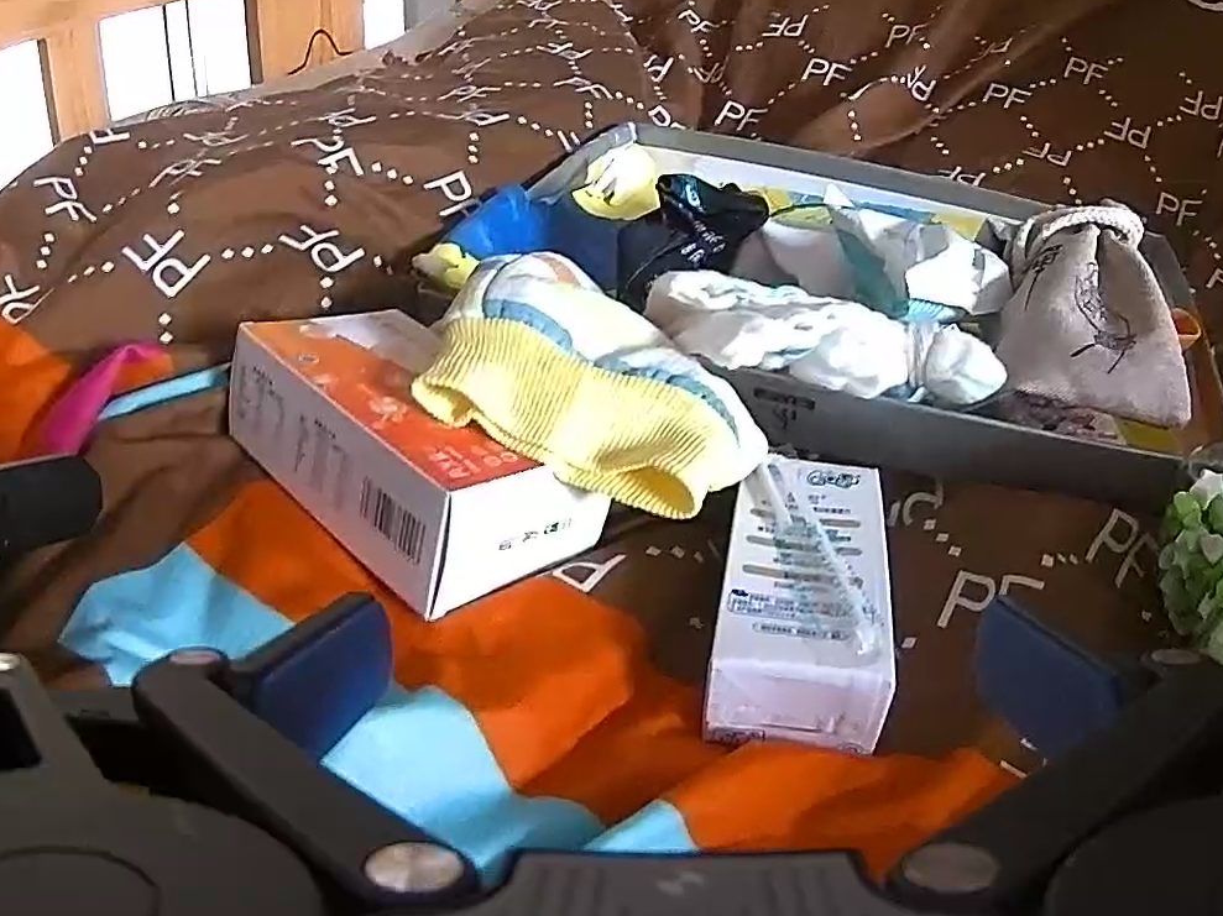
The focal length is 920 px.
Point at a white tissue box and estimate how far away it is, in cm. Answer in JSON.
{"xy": [806, 668], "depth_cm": 24.4}
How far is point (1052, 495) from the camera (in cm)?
32.7
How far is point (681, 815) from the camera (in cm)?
21.8
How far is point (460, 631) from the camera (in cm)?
26.1
